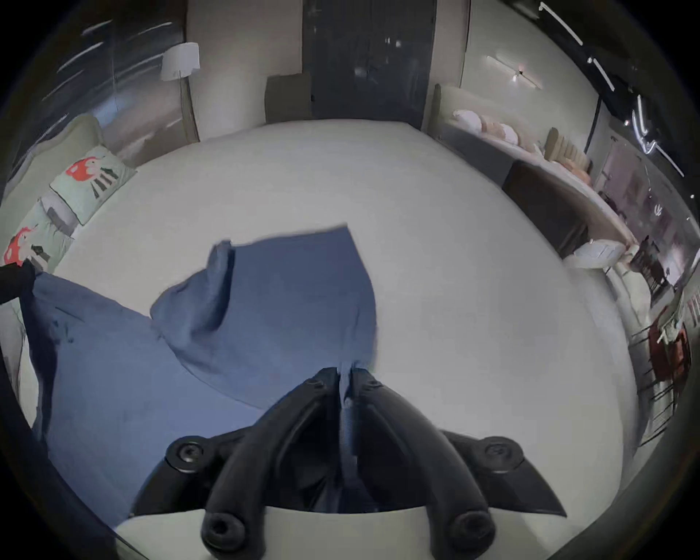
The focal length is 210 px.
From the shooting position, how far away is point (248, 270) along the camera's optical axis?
18.3 cm

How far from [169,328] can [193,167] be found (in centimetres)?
57.0

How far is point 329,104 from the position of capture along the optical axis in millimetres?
1608

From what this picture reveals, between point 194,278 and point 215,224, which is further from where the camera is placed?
point 215,224

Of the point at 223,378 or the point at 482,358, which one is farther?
the point at 482,358

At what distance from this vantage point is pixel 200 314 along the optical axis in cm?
15.4

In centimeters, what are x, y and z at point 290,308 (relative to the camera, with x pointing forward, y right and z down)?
(16.3, -4.8, 2.2)

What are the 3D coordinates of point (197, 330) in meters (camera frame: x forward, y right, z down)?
(0.144, -0.132, 0.043)

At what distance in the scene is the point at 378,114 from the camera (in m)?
1.935

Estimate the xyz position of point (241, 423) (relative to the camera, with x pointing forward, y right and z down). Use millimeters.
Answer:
(104, -72, 95)

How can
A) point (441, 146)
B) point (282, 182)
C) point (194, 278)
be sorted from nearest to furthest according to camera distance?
point (194, 278) < point (282, 182) < point (441, 146)

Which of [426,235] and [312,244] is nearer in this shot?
[312,244]

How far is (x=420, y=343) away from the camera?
0.161m

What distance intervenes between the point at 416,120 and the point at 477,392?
9.521 feet

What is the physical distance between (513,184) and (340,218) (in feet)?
4.978

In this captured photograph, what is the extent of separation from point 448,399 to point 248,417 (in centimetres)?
14.6

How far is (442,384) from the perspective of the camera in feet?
0.457

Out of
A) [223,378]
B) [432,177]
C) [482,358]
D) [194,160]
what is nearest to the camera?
[223,378]

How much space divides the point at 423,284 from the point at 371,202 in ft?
0.508

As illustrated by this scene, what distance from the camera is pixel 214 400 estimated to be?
0.366 feet

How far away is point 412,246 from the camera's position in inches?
9.23

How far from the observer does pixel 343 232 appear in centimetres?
24.0

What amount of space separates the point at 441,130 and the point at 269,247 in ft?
8.693
